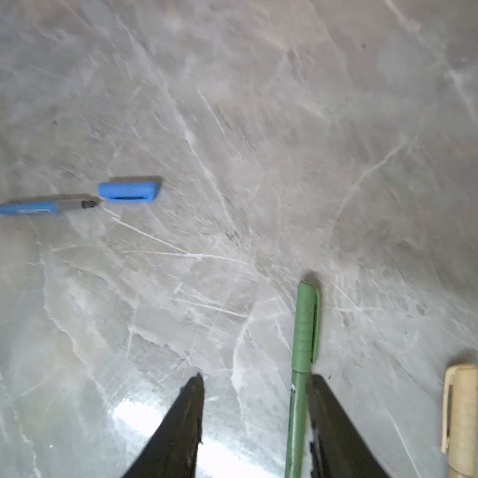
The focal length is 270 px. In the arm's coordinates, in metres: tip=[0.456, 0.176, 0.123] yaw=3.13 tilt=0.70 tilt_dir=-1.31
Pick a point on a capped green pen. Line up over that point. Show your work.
Capped green pen: at (305, 323)
Going straight down, the gripper lands at: (285, 342)
Offset right in the picture: about 0.016 m
Offset up in the picture: about 0.014 m
Picture right, in the arm's axes = (cos(yaw), sin(yaw)) = (cos(3.13), sin(3.13)) = (-1.000, 0.012)
Picture up, in the arm's axes = (-sin(yaw), cos(yaw)) = (-0.012, -1.000)
Move = offset right * picture right + offset up * picture up = 0.016 * (-1.000, 0.012) + 0.014 * (-0.012, -1.000) = (-0.016, -0.014) m
Goal = tip + move = (0.456, 0.176) + (-0.016, -0.014) = (0.440, 0.162) m
Distance to move = sqrt((-0.016)^2 + (-0.014)^2) = 0.021 m
Already lined up (within 0.02 m)? 0.021 >= 0.02, so no
